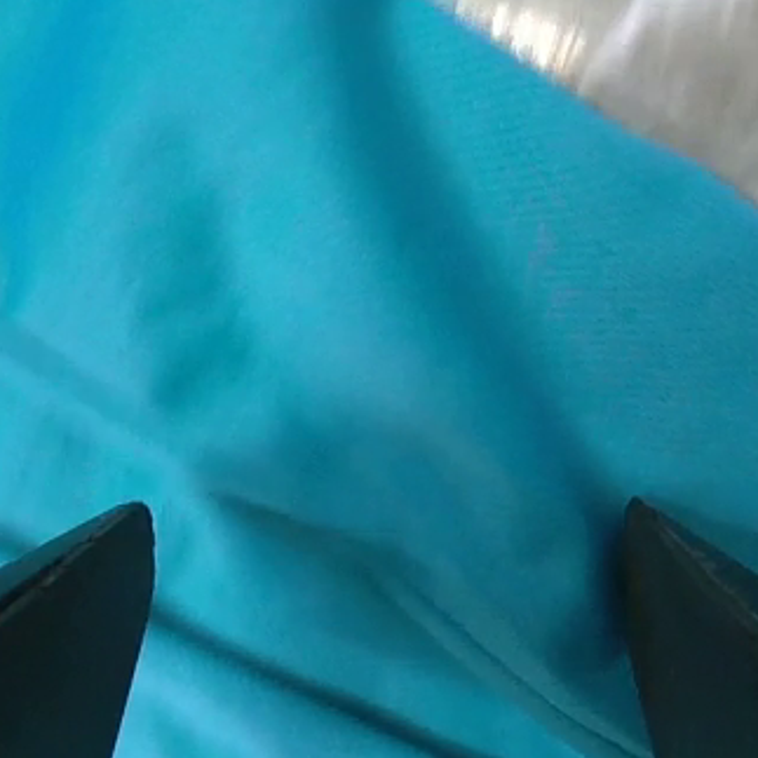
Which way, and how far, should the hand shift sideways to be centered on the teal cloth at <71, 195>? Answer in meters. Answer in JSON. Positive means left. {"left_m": 0.06}
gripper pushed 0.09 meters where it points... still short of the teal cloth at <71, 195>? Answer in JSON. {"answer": false}
